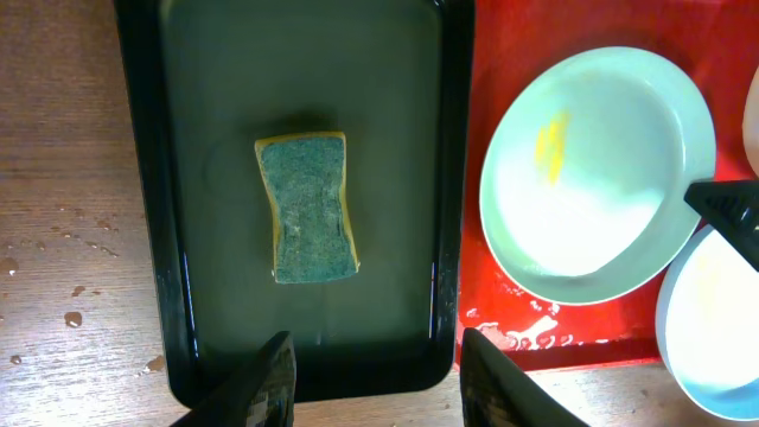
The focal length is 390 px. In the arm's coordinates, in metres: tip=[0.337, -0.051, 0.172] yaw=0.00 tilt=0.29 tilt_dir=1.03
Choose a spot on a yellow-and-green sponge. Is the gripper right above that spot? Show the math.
Yellow-and-green sponge: pixel (306, 208)
Spot straight below the gripper: (342, 216)
Offset right in the image: about -0.022 m
Offset up in the image: about 0.006 m
Image right, in the arm's axes = (cos(yaw), sin(yaw)) = (cos(0.00), sin(0.00)) = (1.000, 0.000)
Image up, in the arm's axes = (-sin(yaw), cos(yaw)) = (0.000, 1.000)
Move = offset right * image right + offset up * image up = -0.022 * (1.000, 0.000) + 0.006 * (0.000, 1.000) = (-0.022, 0.006) m
Target = tip + move = (0.337, -0.051) + (-0.022, 0.006) = (0.315, -0.045) m
Length of the move = sqrt((-0.022)^2 + 0.006^2) = 0.023 m
Lined up (within 0.02 m)? 0.023 >= 0.02, so no
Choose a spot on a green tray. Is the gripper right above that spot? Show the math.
Green tray: pixel (178, 237)
Spot straight below the gripper: (342, 216)
Offset right in the image: about -0.106 m
Offset up in the image: about -0.016 m
Image right, in the arm's axes = (cos(yaw), sin(yaw)) = (cos(0.00), sin(0.00)) = (1.000, 0.000)
Image up, in the arm's axes = (-sin(yaw), cos(yaw)) = (0.000, 1.000)
Move = offset right * image right + offset up * image up = -0.106 * (1.000, 0.000) + (-0.016) * (0.000, 1.000) = (-0.106, -0.016) m
Target = tip + move = (0.337, -0.051) + (-0.106, -0.016) = (0.231, -0.067) m
Length of the move = sqrt((-0.106)^2 + (-0.016)^2) = 0.107 m
Lined up (within 0.02 m)? 0.107 >= 0.02, so no
